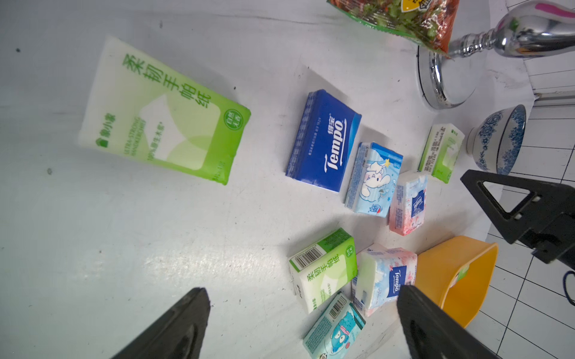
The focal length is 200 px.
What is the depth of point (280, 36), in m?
0.16
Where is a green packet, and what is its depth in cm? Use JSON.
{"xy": [156, 118], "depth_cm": 10.9}
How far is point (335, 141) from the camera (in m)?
0.18
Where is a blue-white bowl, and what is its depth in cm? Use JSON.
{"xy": [494, 140], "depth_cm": 32.5}
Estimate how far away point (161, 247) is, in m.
0.15
